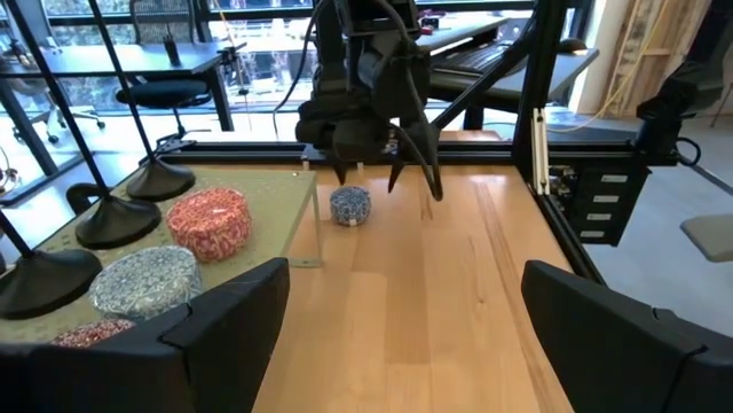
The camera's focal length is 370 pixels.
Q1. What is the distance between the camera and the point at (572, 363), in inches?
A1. The point at (572, 363) sits about 3.3 inches away.

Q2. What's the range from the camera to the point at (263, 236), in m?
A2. About 0.330 metres.

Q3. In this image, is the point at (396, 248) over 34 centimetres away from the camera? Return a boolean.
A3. true

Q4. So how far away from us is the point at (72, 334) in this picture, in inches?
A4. 7.7 inches from the camera.

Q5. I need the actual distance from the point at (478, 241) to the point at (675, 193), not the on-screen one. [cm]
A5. 244.8 centimetres

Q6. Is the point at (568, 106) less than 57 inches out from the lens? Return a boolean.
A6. false

